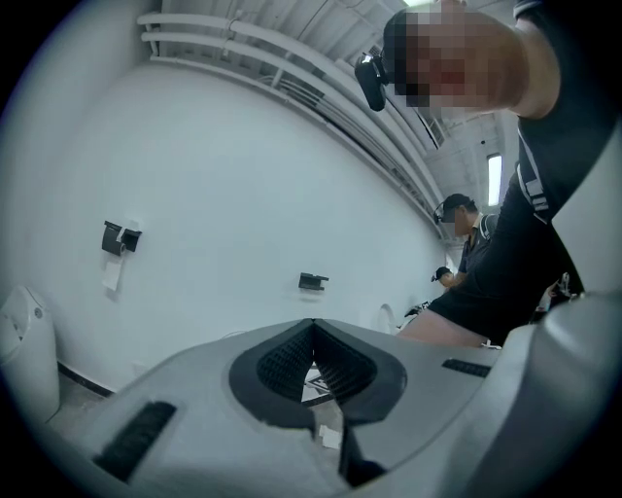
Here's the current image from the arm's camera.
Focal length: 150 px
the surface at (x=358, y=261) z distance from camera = 4.1 ft.
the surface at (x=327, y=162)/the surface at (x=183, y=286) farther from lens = The surface at (x=327, y=162).
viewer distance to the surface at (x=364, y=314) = 4.1 ft.
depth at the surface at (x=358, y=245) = 4.2 ft.
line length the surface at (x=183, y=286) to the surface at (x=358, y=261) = 4.1 ft.
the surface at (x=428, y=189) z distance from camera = 5.5 ft.
